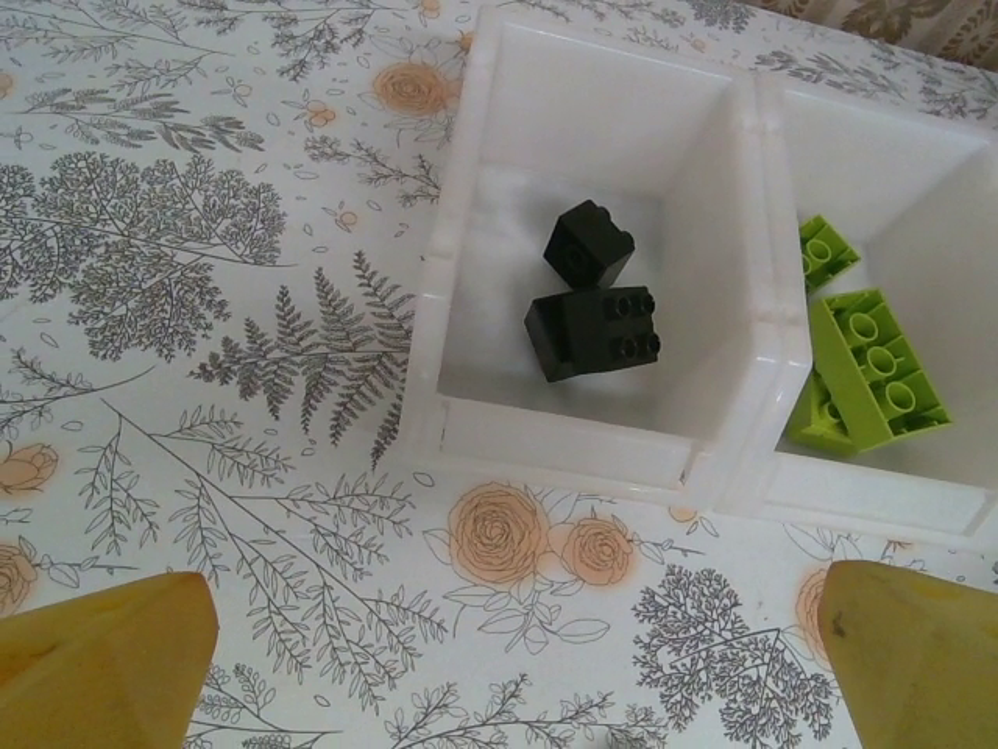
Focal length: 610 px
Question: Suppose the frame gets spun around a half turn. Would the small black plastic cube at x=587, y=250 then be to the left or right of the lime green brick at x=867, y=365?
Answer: right

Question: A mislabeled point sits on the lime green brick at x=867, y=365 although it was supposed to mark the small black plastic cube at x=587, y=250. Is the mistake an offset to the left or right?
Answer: right

